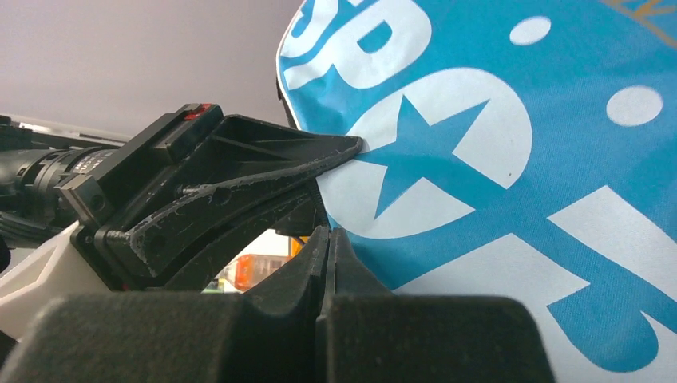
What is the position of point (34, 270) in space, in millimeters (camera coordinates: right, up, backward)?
(-113, -29, -124)

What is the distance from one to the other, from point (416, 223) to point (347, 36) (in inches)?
5.92

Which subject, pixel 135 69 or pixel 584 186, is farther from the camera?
pixel 135 69

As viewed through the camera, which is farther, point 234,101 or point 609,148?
point 234,101

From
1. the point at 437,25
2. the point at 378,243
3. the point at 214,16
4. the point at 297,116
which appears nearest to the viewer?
the point at 378,243

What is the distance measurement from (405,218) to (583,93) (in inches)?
3.53

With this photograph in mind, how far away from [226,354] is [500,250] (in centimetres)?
12.4

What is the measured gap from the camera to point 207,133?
0.184 meters

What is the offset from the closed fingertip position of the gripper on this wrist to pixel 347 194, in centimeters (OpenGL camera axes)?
(0.7, 1.6, -2.6)

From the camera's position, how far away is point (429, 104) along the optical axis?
181 millimetres

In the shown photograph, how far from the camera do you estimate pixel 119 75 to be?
0.618m

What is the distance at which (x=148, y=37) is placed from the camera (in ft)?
1.891

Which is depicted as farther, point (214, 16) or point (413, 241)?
point (214, 16)

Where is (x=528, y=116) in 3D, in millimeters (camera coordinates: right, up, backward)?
(80, 32, -150)

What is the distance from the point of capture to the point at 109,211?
0.137 meters

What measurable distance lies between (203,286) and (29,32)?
650mm

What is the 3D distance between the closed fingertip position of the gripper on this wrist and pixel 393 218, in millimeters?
31

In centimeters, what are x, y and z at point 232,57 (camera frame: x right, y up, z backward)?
(-20.2, 23.8, -62.1)

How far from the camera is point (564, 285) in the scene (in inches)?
4.64

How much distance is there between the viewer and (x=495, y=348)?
30 mm

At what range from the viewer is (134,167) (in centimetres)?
15.2

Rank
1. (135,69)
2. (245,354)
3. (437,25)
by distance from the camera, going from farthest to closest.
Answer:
(135,69), (437,25), (245,354)

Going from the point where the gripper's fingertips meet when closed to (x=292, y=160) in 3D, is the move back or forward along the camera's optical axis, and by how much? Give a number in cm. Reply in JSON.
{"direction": "forward", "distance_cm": 3.4}

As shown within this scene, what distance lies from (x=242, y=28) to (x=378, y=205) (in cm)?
53.6

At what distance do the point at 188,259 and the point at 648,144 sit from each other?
0.612 feet

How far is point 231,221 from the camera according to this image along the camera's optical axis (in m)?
0.167

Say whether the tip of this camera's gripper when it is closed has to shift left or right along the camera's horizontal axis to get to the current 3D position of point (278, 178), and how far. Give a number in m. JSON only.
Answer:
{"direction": "left", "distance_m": 0.027}
